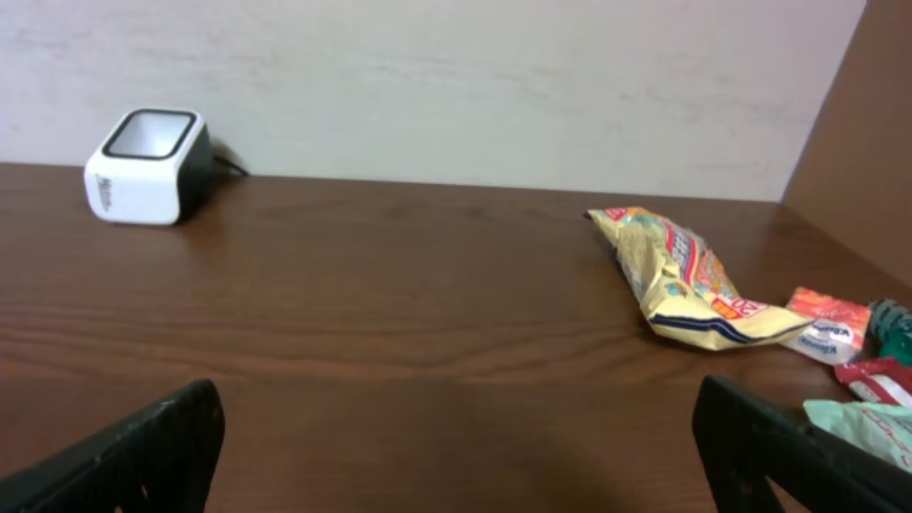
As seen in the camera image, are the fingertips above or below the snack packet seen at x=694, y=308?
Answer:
below
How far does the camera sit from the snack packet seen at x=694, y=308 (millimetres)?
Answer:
approx. 326 millimeters
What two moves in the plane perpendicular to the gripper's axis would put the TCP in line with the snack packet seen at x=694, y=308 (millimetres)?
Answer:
right 170 millimeters / down 99 millimeters
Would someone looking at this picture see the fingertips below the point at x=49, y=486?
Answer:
no
